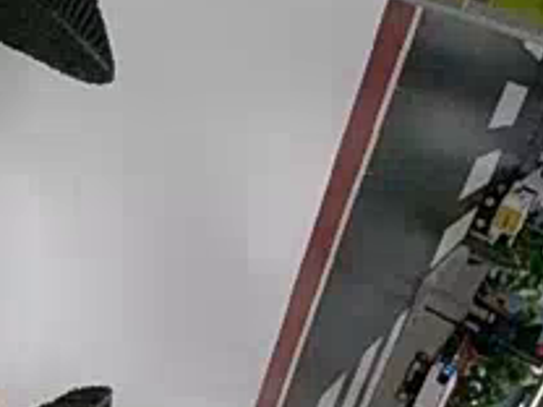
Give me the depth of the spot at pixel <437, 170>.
476.6 cm
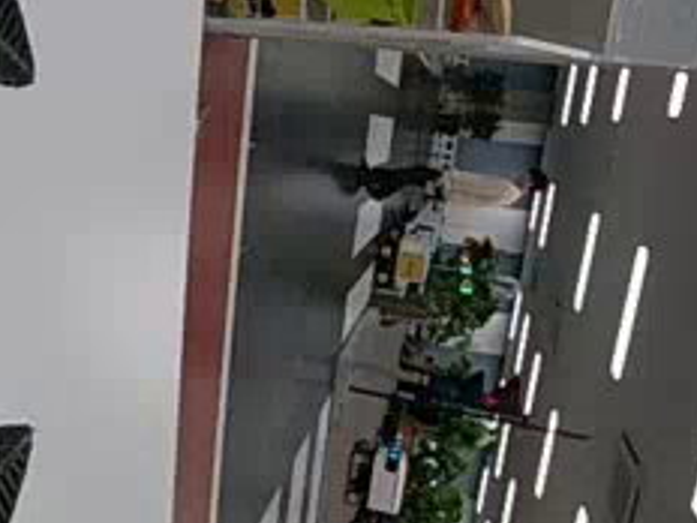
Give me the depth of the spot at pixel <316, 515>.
609.6 cm
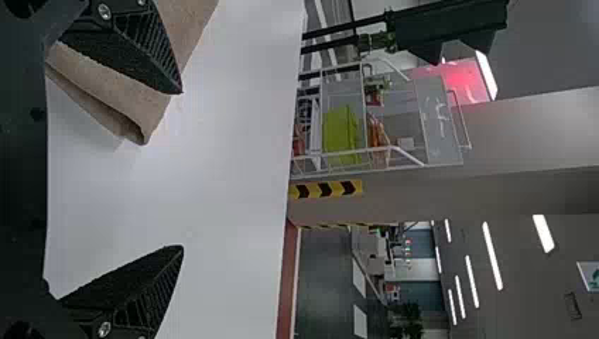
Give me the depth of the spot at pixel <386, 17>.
217.5 cm
